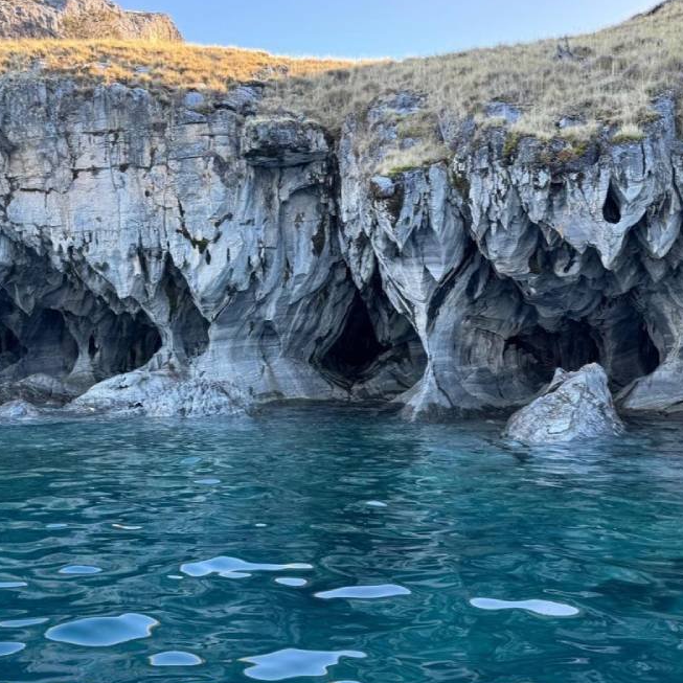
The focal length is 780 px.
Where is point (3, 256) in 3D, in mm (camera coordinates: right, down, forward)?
(-14578, -3650, 33772)

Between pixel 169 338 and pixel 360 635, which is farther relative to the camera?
pixel 169 338

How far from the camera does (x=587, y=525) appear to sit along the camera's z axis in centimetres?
1125

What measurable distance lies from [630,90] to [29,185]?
78.6 feet

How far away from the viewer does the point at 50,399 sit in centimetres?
3258

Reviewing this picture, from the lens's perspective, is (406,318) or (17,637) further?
(406,318)

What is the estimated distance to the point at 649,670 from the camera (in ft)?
20.4

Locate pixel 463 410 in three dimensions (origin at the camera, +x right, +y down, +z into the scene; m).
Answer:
(4.27, 2.41, 27.14)

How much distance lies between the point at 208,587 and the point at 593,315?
80.7ft

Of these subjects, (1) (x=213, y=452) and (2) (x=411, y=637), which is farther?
(1) (x=213, y=452)

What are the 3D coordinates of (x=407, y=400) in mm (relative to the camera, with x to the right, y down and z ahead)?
(2524, 2248, 29810)

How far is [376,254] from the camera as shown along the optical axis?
29.8m

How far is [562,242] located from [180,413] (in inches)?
577

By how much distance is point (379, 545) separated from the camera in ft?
33.4

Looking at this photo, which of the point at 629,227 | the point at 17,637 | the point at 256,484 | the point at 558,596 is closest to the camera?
the point at 17,637

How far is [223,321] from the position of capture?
107ft

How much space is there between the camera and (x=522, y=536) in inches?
420

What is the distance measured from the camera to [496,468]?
16202mm

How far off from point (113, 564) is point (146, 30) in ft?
257

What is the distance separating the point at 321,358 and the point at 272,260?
5.60 meters

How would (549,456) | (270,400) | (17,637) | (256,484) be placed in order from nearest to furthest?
(17,637)
(256,484)
(549,456)
(270,400)

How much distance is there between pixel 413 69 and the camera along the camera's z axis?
35734 mm

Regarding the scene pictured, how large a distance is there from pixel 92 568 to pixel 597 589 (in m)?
5.72
